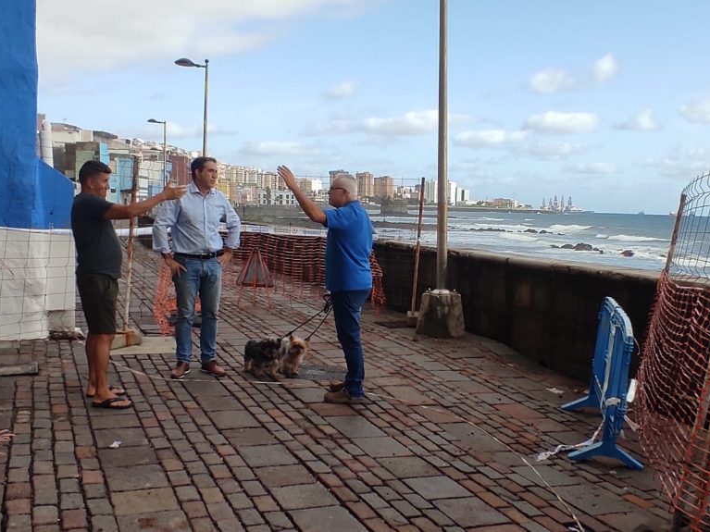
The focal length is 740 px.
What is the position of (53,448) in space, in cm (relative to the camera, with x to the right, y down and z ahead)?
(-183, 111, 455)

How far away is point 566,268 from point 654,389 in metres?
2.12

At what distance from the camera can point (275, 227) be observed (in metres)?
18.0

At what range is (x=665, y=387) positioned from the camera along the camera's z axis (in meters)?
5.78

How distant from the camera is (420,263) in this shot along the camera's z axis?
1097cm

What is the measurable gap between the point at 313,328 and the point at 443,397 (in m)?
3.43

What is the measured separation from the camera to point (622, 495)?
4.27m

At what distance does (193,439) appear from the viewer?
4849mm

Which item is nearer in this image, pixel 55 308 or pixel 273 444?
pixel 273 444

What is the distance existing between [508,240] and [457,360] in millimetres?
54961

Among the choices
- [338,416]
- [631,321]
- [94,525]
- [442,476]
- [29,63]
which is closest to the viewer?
[94,525]

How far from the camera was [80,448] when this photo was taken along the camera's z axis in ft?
15.0

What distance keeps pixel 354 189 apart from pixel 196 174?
5.15 feet

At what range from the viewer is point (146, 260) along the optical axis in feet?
64.4

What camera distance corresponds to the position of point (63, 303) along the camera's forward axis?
8.10 metres

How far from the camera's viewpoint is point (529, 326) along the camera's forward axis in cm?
801

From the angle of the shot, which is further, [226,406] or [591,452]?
[226,406]

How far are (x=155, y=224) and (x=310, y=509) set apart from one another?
3.44 meters

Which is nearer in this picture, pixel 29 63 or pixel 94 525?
pixel 94 525

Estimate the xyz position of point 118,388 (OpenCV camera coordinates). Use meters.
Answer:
(-1.87, 0.97, 5.95)

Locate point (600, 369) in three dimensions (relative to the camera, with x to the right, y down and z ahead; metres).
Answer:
(1.90, 0.80, 5.66)

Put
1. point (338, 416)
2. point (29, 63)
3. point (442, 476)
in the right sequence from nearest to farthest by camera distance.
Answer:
point (442, 476) < point (338, 416) < point (29, 63)

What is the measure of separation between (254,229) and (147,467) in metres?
14.1
